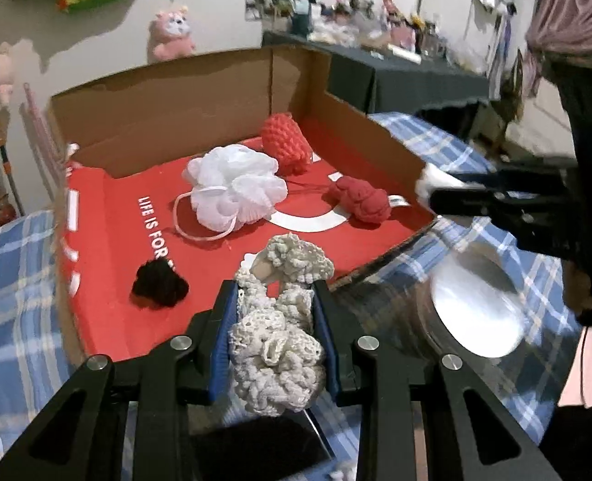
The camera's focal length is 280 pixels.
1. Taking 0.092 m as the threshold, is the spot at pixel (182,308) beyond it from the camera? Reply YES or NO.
YES
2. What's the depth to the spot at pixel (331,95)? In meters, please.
Maybe 0.356 m.
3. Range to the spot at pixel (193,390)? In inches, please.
About 2.6 in.
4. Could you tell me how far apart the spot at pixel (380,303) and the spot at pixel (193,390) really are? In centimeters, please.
About 20.3 cm.
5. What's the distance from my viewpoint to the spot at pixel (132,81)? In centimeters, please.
Estimated at 23.8 cm.
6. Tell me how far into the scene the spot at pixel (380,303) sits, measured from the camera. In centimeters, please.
24.1 cm or so.
